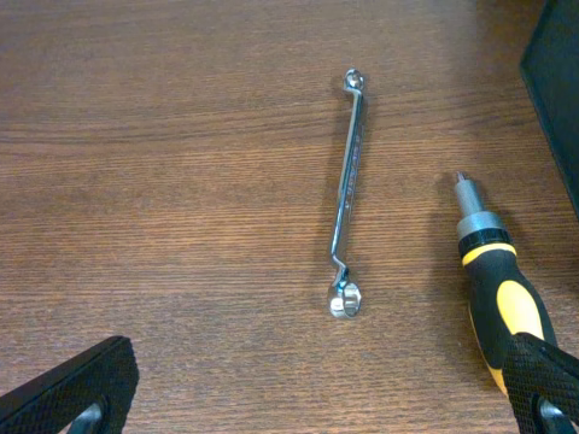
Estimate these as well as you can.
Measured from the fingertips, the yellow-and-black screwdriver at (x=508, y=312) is 99mm away.
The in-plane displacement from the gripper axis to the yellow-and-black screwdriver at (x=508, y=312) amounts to 76mm right and 32mm down.
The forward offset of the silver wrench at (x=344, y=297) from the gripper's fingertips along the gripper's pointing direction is 86mm.
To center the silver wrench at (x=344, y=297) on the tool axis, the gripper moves 11mm right and 48mm down.
